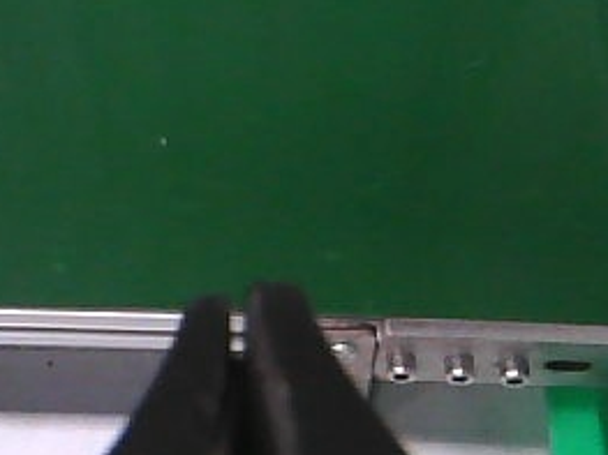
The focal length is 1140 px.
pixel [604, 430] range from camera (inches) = 13
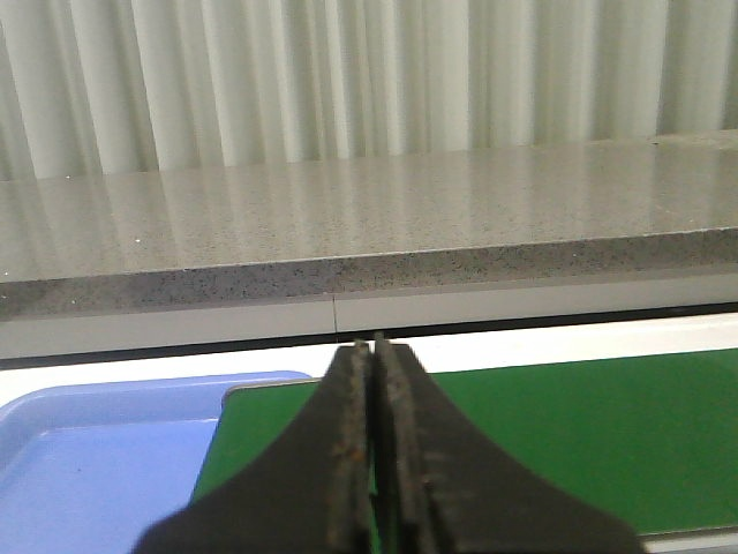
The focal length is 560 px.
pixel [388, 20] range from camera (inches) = 40
